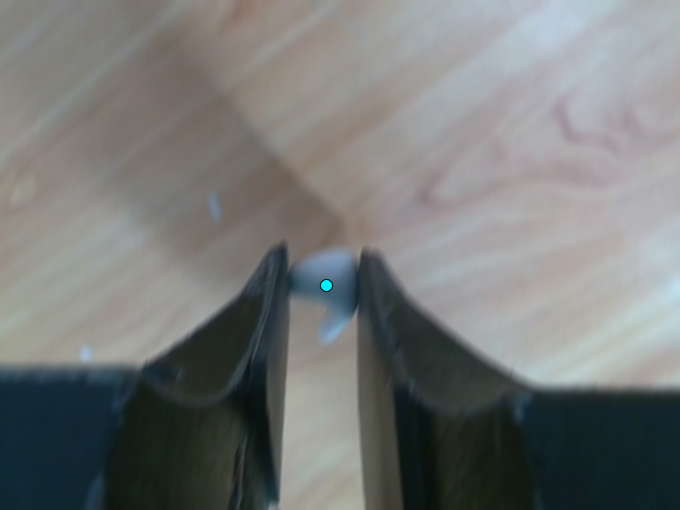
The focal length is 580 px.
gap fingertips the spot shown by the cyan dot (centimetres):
1.2
